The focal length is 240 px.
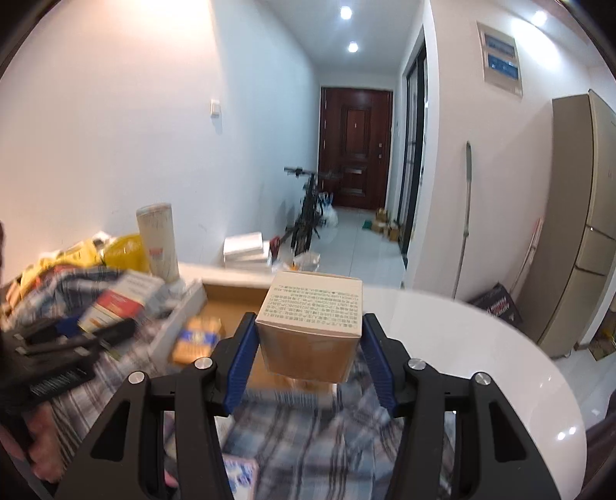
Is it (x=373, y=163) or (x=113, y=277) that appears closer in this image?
(x=113, y=277)

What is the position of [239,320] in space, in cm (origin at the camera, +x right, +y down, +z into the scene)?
(-11.0, 11.2, 35.6)

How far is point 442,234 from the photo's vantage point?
4.185ft

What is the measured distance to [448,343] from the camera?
12.78 inches

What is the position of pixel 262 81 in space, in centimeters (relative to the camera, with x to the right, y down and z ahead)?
(-35.9, -135.0, 152.7)

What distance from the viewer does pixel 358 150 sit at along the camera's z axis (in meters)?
3.638

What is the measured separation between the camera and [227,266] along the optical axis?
1.414m

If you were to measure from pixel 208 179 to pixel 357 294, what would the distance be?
1.306 meters

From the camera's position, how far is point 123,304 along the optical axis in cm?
14.8

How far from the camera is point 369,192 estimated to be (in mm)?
3848

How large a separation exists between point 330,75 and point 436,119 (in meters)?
3.027

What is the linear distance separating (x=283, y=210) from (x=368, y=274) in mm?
1148

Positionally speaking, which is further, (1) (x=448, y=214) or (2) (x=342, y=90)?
(2) (x=342, y=90)

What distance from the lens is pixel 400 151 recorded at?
9.287ft

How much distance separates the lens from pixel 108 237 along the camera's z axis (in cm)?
57.5

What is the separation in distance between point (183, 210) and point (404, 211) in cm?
234.6

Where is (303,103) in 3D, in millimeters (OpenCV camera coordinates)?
(-59, -1853, 2598)

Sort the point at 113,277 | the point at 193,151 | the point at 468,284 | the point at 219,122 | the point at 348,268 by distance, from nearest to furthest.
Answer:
the point at 113,277
the point at 193,151
the point at 219,122
the point at 468,284
the point at 348,268

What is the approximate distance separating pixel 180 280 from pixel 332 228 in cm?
276.4

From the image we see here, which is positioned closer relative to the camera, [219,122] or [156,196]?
[156,196]

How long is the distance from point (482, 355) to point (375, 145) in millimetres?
3856

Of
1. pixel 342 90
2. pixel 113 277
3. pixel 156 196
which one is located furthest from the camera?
pixel 342 90

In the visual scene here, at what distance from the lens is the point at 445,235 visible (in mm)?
1272
